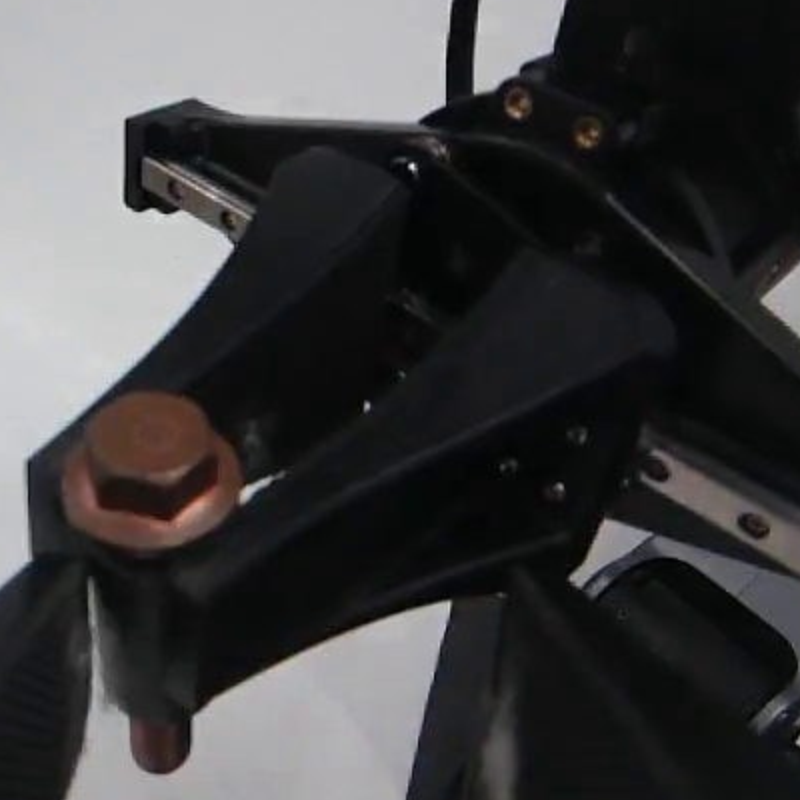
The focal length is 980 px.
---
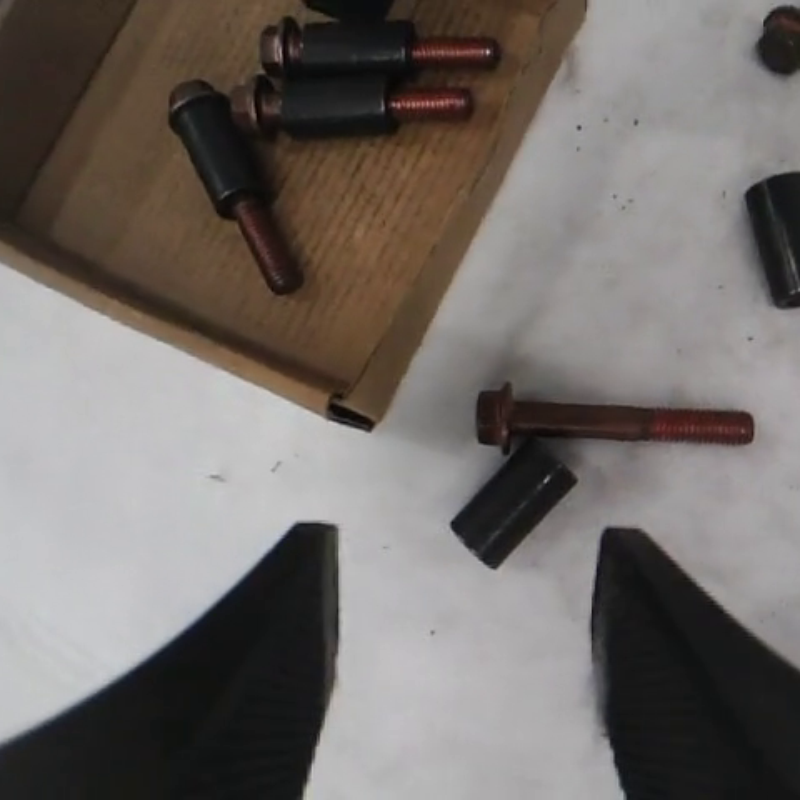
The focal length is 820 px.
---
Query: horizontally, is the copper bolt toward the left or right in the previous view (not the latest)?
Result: Left
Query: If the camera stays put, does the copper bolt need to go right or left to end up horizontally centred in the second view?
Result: Left
